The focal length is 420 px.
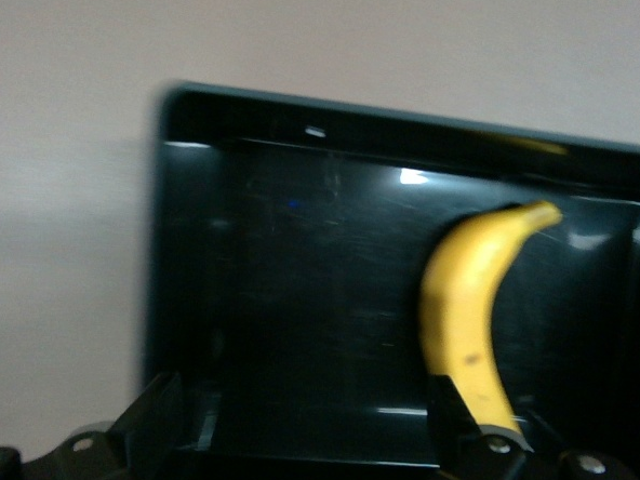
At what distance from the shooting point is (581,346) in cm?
30.4

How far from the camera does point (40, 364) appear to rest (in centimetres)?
28.8

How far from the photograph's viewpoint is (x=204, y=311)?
0.941 ft

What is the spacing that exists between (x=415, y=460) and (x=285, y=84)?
0.28 m

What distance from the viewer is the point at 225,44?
0.874ft

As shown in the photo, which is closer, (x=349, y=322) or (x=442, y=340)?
(x=442, y=340)

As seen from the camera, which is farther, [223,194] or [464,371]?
[223,194]

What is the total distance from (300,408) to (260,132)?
0.19 metres

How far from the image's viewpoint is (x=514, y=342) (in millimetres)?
301

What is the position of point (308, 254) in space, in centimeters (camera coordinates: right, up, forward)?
(-0.8, -1.0, 28.6)

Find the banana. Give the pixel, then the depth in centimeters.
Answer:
(468, 300), 25.3 centimeters

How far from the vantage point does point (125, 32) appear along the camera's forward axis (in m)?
0.26

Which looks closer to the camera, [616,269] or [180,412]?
[180,412]

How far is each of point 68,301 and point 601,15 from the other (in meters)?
0.41

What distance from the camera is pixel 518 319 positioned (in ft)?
0.98

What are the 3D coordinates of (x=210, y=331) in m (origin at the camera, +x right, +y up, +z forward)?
(-0.075, -0.063, 0.289)

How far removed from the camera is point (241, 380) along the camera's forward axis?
295mm

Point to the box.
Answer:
[167,247]

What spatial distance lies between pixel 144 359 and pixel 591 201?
30.2cm
